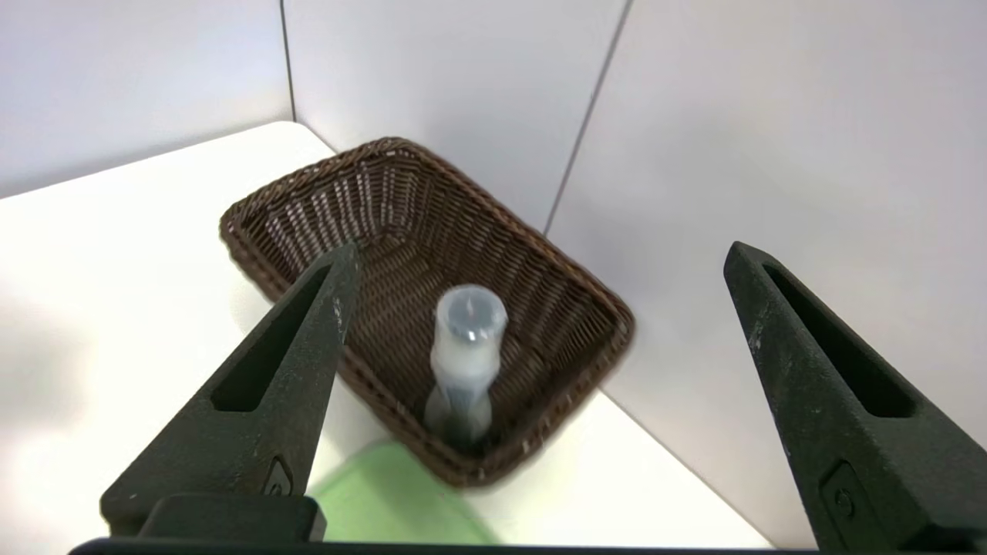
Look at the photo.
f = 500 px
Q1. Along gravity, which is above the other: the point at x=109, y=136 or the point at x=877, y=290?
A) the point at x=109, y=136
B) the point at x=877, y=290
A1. B

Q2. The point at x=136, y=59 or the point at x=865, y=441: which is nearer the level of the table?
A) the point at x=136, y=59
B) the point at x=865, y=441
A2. A

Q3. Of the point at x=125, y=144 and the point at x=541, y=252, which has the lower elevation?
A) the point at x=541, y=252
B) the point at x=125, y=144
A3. B

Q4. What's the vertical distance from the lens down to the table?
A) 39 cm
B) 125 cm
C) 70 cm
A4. A

